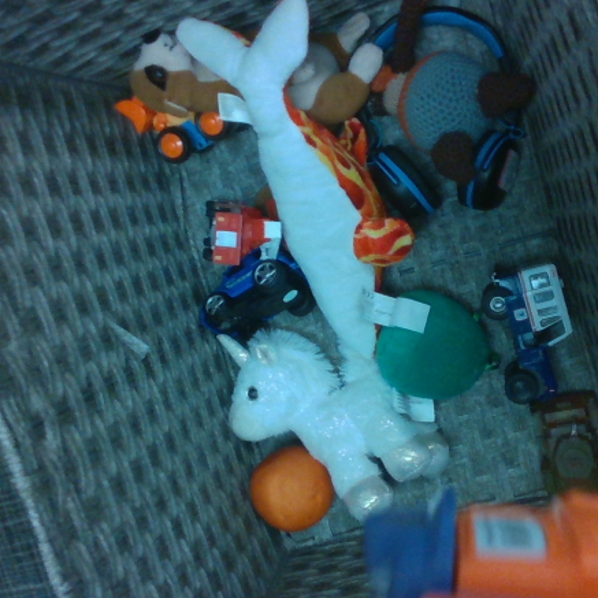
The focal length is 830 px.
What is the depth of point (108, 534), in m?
0.309
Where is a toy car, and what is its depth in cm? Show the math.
Location: (528, 296)
Edge pixels: (516, 272), (544, 399)
Apparent size = √((544 - 516)² + (399 - 272)²) = 130 px
Actual size ≈ 6.3 cm
Distance = focal length × actual size / apparent size = 830 × 6.3 / 130 = 40.2 cm
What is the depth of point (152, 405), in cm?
35.6
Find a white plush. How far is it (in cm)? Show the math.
Location: (288, 386)
Edge pixels: (223, 344), (415, 477)
Apparent size = √((415 - 223)² + (477 - 344)²) = 234 px
Actual size ≈ 11.4 cm
Distance = focal length × actual size / apparent size = 830 × 11.4 / 234 = 40.4 cm
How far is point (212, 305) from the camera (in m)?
0.405
